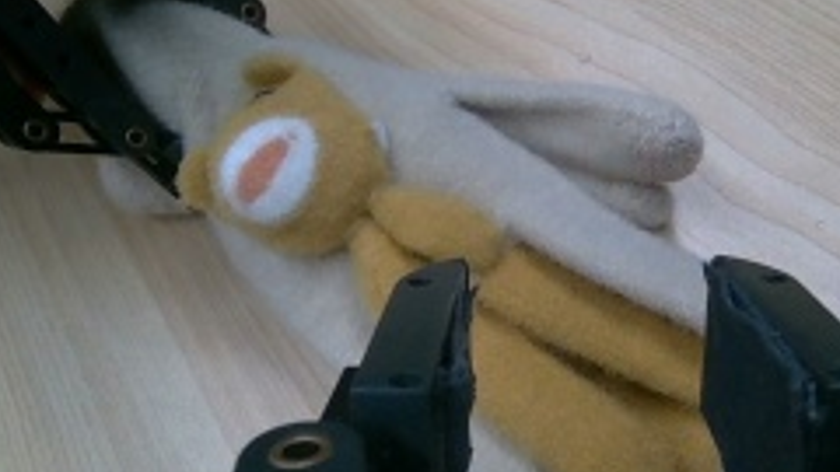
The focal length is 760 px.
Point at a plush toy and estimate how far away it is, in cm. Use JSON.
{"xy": [369, 169], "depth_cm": 17.2}
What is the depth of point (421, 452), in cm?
7.3
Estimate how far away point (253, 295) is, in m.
0.219
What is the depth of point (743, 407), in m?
0.088
